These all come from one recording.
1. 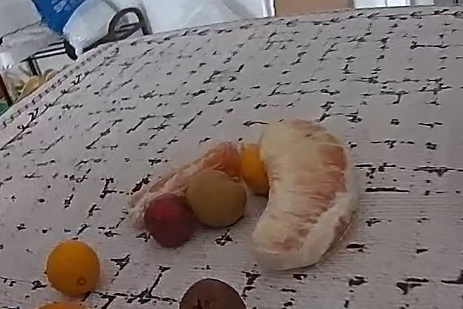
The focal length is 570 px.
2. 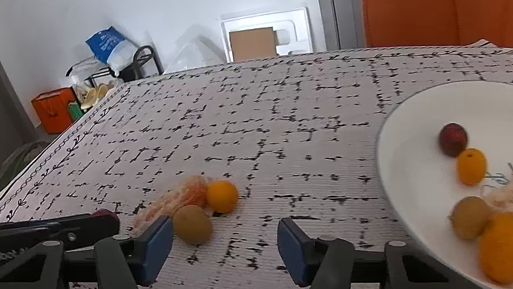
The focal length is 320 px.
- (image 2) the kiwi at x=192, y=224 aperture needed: 1.1 inches
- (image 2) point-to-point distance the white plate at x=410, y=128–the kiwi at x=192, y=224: 6.7 inches
